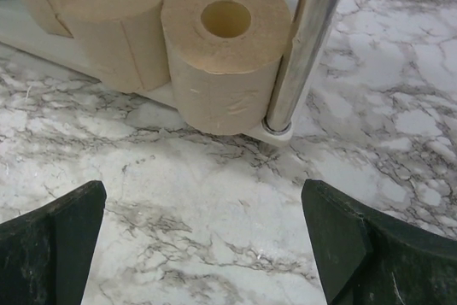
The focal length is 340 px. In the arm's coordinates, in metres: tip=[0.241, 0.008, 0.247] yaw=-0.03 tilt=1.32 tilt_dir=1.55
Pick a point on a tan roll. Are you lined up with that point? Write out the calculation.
Tan roll: pixel (225, 20)
Going straight down, the gripper lands at: (211, 256)
Gap right in the picture ≈ 0.015 m
Gap up in the picture ≈ 0.178 m
Picture right, in the arm's axes = (cos(yaw), sin(yaw)) = (cos(-0.03), sin(-0.03)) = (1.000, -0.030)
Picture up, in the arm's axes = (-sin(yaw), cos(yaw)) = (0.030, 1.000)
Move = gap right · picture right + gap up · picture up = 0.015 · (1.000, -0.030) + 0.178 · (0.030, 1.000) = (0.020, 0.178) m
Target = tip + move = (0.241, 0.008) + (0.020, 0.178) = (0.261, 0.186) m
Length of the move = √(0.020² + 0.178²) = 0.179 m
Lined up (within 0.02 m)? 0.179 ≥ 0.02, so no
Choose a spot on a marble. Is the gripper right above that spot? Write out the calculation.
Marble: pixel (204, 263)
Going straight down, the gripper lands at: (211, 256)
Gap right in the picture ≈ -0.008 m
Gap up in the picture ≈ -0.008 m
Picture right, in the arm's axes = (cos(yaw), sin(yaw)) = (cos(-0.03), sin(-0.03)) = (1.000, -0.030)
Picture up, in the arm's axes = (-sin(yaw), cos(yaw)) = (0.030, 1.000)
Move = gap right · picture right + gap up · picture up = -0.008 · (1.000, -0.030) + (-0.008) · (0.030, 1.000) = (-0.008, -0.008) m
Target = tip + move = (0.241, 0.008) + (-0.008, -0.008) = (0.233, 0.000) m
Length of the move = √((-0.008)² + (-0.008)²) = 0.011 m
Lined up (within 0.02 m)? 0.011 < 0.02, so yes
